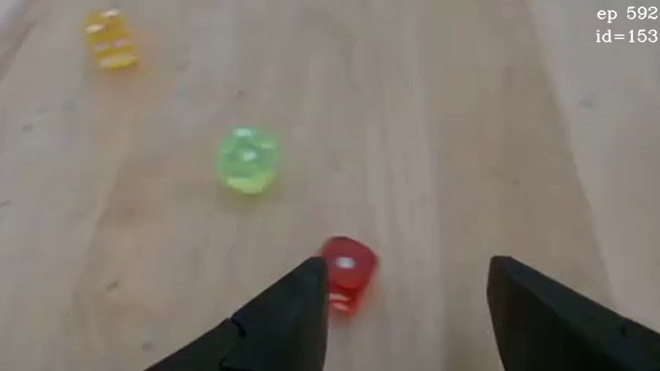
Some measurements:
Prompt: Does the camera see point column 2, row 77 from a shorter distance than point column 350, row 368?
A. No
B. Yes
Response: A. No

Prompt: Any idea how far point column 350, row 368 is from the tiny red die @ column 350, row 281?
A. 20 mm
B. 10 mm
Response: A. 20 mm

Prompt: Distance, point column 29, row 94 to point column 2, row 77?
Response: 13 mm

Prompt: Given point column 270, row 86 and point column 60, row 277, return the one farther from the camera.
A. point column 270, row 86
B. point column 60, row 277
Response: A. point column 270, row 86

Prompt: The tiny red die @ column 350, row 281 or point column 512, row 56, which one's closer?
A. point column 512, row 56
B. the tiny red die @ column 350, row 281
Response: B. the tiny red die @ column 350, row 281

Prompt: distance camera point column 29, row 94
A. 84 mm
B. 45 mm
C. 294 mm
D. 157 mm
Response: D. 157 mm

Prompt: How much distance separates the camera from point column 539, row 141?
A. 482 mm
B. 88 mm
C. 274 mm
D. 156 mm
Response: D. 156 mm

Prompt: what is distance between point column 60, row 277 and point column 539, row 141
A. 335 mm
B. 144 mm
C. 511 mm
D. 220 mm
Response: B. 144 mm

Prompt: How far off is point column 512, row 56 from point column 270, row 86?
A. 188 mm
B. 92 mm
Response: B. 92 mm

